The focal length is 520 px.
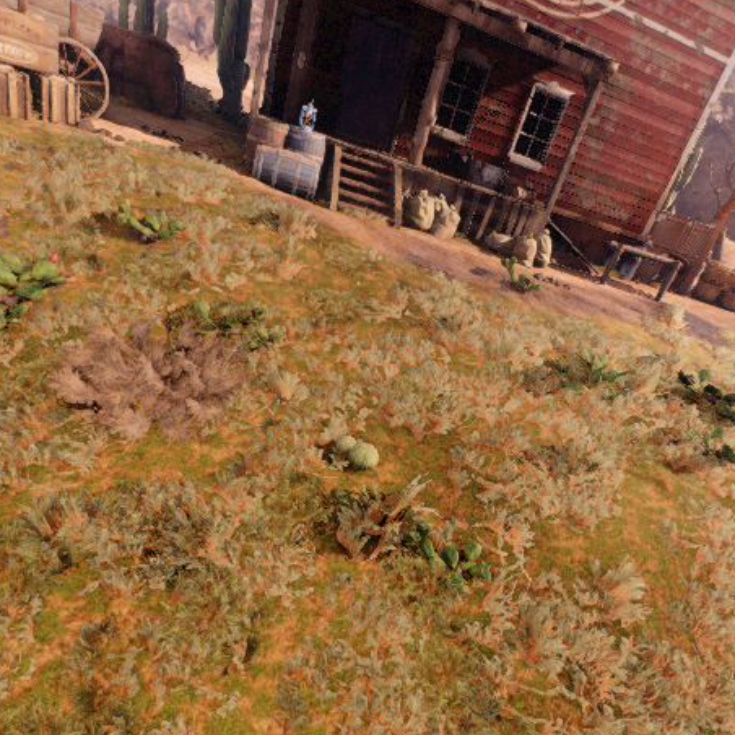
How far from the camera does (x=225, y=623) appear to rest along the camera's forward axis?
2.97m

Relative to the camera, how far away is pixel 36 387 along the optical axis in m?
4.26

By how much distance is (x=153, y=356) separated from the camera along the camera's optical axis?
445cm

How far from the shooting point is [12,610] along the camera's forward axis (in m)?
2.87

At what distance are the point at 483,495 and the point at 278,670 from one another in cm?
207

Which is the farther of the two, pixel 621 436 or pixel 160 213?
pixel 160 213

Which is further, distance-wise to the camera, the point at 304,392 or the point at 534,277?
the point at 534,277

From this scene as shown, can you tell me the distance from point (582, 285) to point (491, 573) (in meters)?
8.39

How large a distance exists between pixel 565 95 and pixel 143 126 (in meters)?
9.01

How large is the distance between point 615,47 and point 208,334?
39.2 feet

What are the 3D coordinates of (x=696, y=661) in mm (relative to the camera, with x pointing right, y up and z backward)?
(2336, -2081, -3370)

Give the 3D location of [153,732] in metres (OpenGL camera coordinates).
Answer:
(-1.06, -1.82, -2.47)

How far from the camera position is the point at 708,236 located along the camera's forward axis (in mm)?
14328

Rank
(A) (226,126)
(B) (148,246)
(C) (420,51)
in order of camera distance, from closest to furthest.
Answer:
(B) (148,246), (C) (420,51), (A) (226,126)

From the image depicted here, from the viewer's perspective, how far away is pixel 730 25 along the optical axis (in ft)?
39.7

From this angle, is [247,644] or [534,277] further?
[534,277]

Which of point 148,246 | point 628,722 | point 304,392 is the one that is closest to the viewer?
point 628,722

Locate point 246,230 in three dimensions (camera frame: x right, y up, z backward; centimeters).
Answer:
(-147, 165, -671)

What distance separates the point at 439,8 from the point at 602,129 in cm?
539

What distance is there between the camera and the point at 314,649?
2.98 metres

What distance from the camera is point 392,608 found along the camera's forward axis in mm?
3265

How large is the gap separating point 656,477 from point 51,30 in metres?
9.25

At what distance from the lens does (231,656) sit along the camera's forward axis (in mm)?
2847
